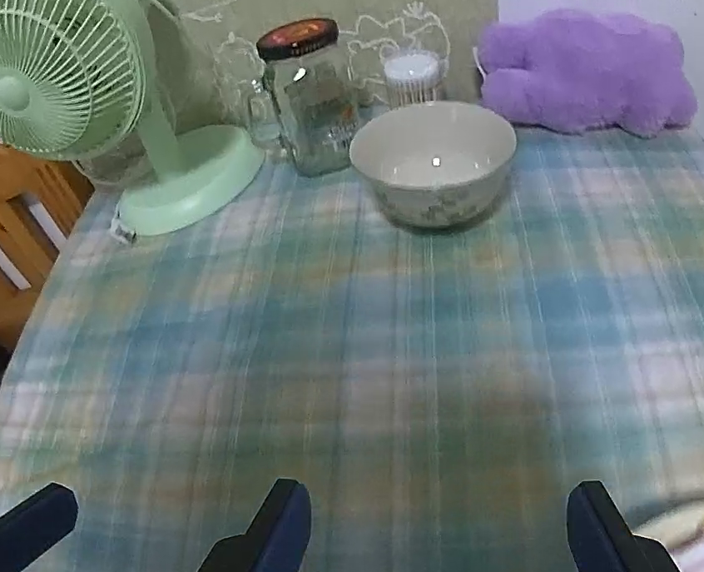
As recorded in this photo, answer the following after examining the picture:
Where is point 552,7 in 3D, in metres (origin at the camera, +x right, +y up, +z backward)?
(0.195, 0.305, -0.459)

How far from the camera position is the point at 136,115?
38.6cm

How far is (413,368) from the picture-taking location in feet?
1.064

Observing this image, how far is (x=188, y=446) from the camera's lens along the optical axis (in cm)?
32.2

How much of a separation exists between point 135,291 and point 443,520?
1.096 ft

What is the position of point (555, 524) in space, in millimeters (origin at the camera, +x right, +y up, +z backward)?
(107, -126, -237)

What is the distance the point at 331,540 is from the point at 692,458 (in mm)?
218

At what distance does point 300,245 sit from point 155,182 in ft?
0.693

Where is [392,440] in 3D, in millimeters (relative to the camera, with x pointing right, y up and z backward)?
(23, -91, -294)

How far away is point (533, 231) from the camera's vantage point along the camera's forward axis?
38.4cm

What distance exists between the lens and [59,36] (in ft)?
0.953

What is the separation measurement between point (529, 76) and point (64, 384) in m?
0.507

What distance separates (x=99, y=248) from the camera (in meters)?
0.504

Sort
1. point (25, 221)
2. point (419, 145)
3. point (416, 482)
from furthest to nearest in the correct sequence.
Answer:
point (25, 221) > point (419, 145) > point (416, 482)

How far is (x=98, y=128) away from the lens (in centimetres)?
38.1

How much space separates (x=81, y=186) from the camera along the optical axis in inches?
25.46

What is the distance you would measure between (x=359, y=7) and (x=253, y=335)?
357 mm

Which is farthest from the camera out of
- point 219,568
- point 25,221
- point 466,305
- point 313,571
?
point 25,221

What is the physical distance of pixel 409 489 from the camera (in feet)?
0.889

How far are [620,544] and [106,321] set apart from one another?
1.449 feet

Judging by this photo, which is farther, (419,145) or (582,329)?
(419,145)

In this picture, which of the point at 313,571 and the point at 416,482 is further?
the point at 416,482

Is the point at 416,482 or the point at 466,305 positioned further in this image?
the point at 466,305
